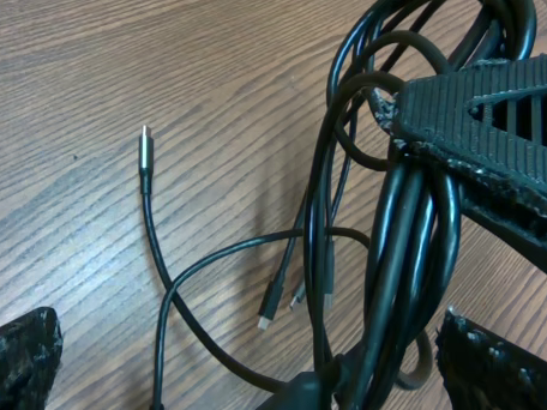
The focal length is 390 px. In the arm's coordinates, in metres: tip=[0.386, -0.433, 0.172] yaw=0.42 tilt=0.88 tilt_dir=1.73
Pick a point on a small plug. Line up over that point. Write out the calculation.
Small plug: pixel (270, 302)
Spot straight below the gripper: (175, 343)
Error right in the picture ≈ 0.064 m
Error up in the picture ≈ 0.027 m
Picture right, in the arm's axes = (cos(yaw), sin(yaw)) = (cos(0.42), sin(0.42)) = (0.913, 0.408)
Picture up, in the arm's axes = (-sin(yaw), cos(yaw)) = (-0.408, 0.913)
Move = error right * picture right + error up * picture up = 0.064 * (0.913, 0.408) + 0.027 * (-0.408, 0.913) = (0.047, 0.051) m
New position = tip + move = (0.386, -0.433) + (0.047, 0.051) = (0.433, -0.382) m
Length of the move = sqrt(0.047^2 + 0.051^2) = 0.069 m
Lined up before the move (within 0.02 m)? 0.069 >= 0.02, so no
